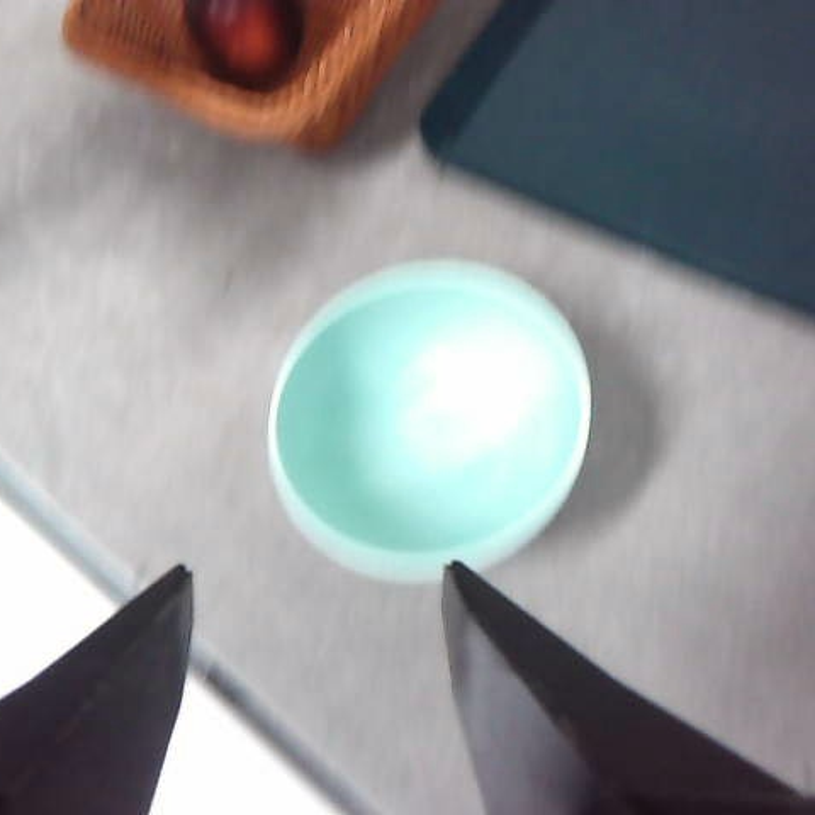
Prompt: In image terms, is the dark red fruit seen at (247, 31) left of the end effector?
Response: Yes.

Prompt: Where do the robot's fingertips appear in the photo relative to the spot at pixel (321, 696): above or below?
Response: Above.

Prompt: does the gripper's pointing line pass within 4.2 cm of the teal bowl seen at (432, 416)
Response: No.

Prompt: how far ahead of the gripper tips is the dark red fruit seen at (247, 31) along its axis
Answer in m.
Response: About 0.329 m.

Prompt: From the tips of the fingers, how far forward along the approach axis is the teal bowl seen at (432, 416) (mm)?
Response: About 210 mm.

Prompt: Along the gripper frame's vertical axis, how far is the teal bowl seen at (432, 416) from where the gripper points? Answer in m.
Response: 0.055 m down.

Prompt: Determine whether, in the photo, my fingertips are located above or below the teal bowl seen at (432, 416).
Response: Below.

